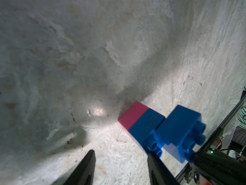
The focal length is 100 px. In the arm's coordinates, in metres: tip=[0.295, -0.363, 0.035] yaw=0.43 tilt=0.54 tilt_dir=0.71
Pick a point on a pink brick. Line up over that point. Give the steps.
Pink brick: pixel (134, 112)
Going straight down, the gripper lands at: (108, 136)
Gap right in the picture ≈ 0.026 m
Gap up in the picture ≈ 0.025 m
Picture right, in the arm's axes = (cos(yaw), sin(yaw)) = (cos(0.43), sin(0.43)) = (0.909, 0.417)
Picture up, in the arm's axes = (-sin(yaw), cos(yaw)) = (-0.417, 0.909)
Move = gap right × picture right + gap up × picture up = 0.026 × (0.909, 0.417) + 0.025 × (-0.417, 0.909) = (0.013, 0.034) m
Goal = tip + move = (0.295, -0.363) + (0.013, 0.034) = (0.308, -0.329) m
Length of the move = √(0.013² + 0.034²) = 0.036 m
Lined up already (within 0.02 m)? 0.036 ≥ 0.02, so no
